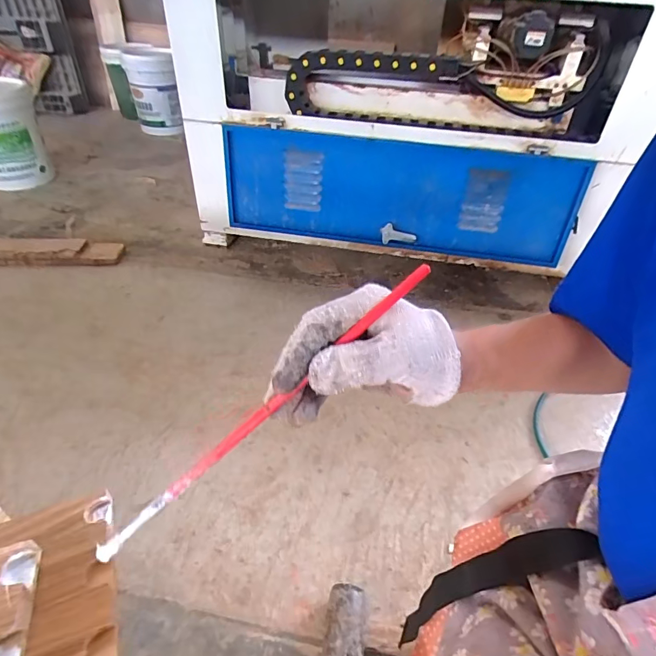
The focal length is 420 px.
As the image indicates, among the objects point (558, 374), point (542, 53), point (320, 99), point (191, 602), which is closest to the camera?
point (558, 374)

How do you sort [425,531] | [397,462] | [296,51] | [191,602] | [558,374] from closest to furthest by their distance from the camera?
[558,374], [191,602], [425,531], [397,462], [296,51]

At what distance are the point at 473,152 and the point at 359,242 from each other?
15.61 inches

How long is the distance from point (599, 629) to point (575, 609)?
0.109ft

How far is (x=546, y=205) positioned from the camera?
115.9cm

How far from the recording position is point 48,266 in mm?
1276

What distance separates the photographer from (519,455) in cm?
84.4

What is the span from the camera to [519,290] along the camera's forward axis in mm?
1299

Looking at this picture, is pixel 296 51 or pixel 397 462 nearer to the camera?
pixel 397 462

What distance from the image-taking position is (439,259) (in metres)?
1.32

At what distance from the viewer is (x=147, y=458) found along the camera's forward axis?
78.3 cm

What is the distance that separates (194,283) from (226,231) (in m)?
0.24

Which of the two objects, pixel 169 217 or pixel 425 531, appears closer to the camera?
pixel 425 531

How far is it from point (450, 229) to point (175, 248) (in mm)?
871

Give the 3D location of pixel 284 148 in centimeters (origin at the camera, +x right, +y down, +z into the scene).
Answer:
(-12.1, -49.8, 118.0)

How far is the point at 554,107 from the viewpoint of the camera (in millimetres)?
1105

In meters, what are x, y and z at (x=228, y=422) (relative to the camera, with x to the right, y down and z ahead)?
(-0.204, 0.193, 0.866)

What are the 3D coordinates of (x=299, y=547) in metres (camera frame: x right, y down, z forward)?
(-0.047, 0.364, 0.700)

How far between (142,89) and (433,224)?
1797 mm

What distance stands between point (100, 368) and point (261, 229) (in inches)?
23.96

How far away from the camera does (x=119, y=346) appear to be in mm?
1050

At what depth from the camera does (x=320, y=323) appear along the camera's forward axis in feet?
0.81
